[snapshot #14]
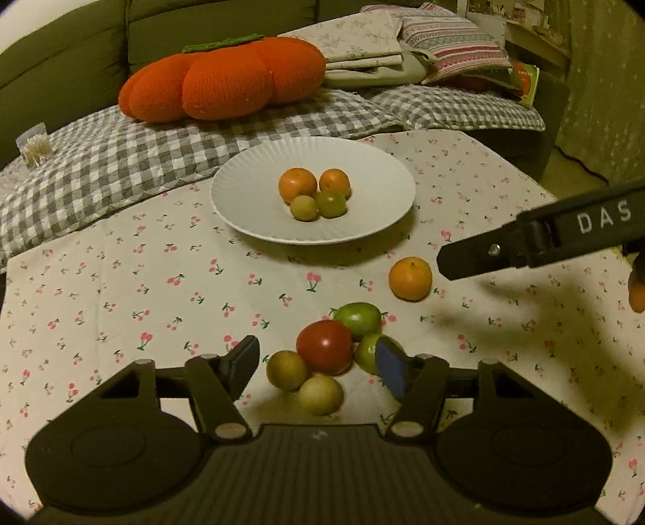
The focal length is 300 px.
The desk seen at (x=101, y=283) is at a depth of 10 inches.
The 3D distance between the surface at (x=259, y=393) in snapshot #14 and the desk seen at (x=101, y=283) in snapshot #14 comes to 8 inches.
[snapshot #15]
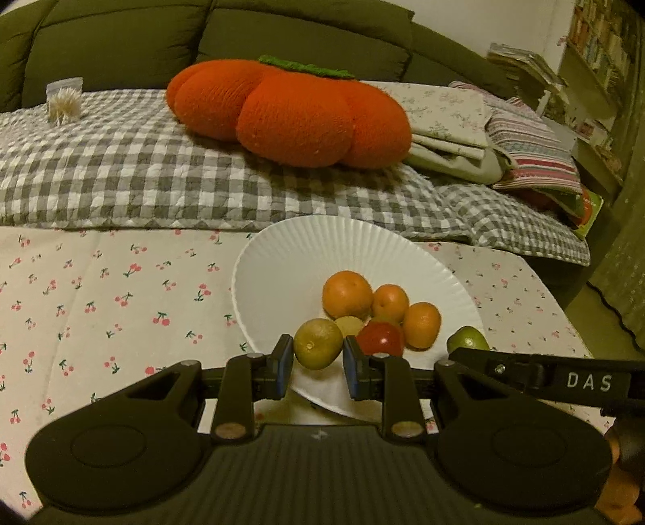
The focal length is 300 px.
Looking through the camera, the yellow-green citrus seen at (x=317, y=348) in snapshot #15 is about 6 inches away.
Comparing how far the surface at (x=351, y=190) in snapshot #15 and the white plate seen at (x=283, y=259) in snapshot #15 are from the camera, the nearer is the white plate seen at (x=283, y=259) in snapshot #15.
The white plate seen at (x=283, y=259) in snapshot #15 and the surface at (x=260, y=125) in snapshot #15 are 6 inches apart.
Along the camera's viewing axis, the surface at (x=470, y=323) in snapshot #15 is 9 inches out.
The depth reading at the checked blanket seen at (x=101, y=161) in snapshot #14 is 13 inches.
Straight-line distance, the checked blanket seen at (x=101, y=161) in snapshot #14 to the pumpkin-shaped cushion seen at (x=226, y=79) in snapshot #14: 8 inches.
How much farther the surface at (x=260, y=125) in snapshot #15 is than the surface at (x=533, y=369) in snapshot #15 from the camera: 7 inches.
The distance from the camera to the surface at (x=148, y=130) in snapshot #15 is 12 inches.
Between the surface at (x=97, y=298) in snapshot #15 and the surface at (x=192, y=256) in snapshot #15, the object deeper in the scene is the surface at (x=192, y=256) in snapshot #15.
